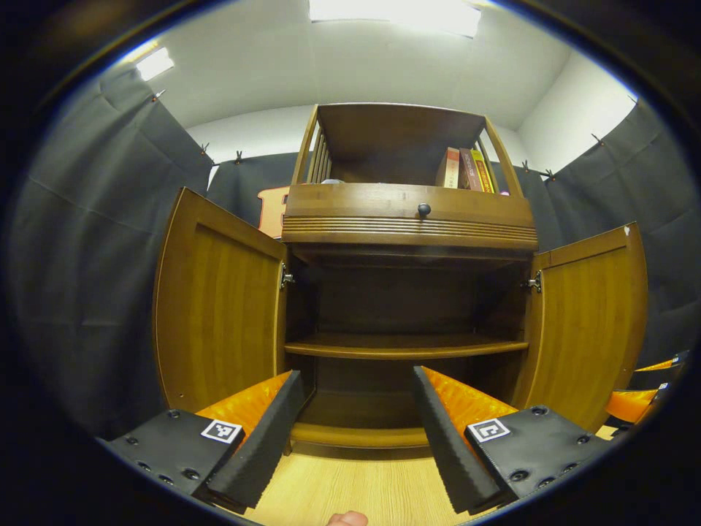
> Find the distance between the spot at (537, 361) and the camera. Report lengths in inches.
12.6
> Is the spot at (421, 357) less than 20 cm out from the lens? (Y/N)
N
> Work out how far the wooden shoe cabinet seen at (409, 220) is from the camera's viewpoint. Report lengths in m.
0.431
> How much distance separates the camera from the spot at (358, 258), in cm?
49.8
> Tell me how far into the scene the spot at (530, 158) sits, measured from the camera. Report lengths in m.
1.387
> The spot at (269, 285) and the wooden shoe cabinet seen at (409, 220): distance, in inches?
11.4
